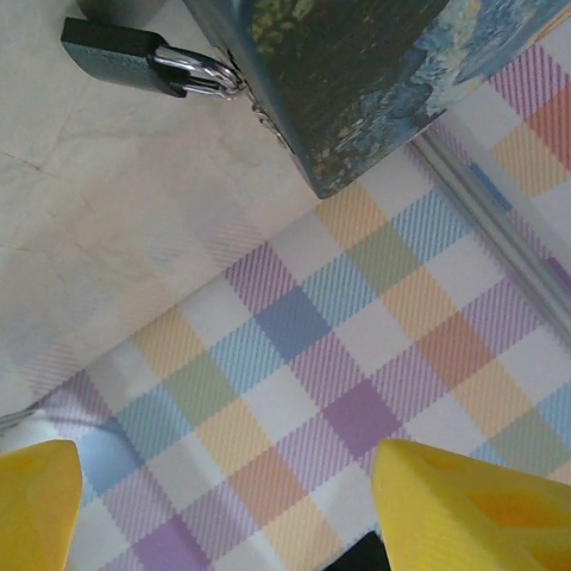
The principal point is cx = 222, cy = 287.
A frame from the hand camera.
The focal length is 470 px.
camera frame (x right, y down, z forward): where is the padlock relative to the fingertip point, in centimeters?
(-3.0, -10.0, 3.6)

